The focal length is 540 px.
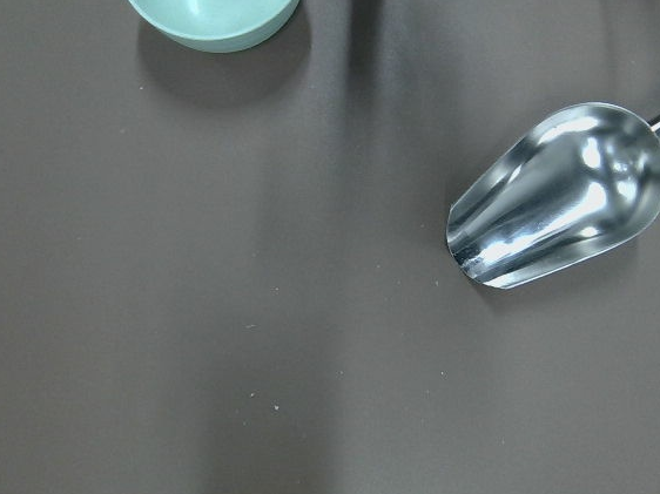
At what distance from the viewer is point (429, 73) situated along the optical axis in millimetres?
409

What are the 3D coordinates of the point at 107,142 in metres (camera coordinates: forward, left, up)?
(0.416, 0.168, 0.079)

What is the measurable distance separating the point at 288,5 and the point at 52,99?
19.8 cm

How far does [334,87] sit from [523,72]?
14.2 cm

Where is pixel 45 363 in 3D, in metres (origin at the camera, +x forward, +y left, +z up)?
(0.391, 0.202, -0.083)

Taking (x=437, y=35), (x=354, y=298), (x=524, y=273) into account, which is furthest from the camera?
(x=437, y=35)

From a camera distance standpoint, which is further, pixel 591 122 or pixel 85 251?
pixel 85 251

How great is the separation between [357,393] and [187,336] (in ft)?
0.42

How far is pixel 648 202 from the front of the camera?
34.8 centimetres

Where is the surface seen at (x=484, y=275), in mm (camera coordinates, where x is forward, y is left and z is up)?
(371, -107, -19)

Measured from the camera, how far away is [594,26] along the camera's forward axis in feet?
1.33

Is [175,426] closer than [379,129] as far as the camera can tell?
Yes

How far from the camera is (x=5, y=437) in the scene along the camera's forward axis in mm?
383

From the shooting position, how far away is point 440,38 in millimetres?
413

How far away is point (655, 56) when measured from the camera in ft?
1.31

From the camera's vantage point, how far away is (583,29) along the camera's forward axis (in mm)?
407

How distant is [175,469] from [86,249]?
0.559 feet

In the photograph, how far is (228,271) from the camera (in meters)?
0.39

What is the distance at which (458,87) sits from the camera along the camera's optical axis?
0.41 meters

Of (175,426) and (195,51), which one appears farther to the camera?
(195,51)

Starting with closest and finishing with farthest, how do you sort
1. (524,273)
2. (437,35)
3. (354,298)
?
(524,273), (354,298), (437,35)

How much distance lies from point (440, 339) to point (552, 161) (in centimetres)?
14.3

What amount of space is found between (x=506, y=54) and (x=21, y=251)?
0.39m
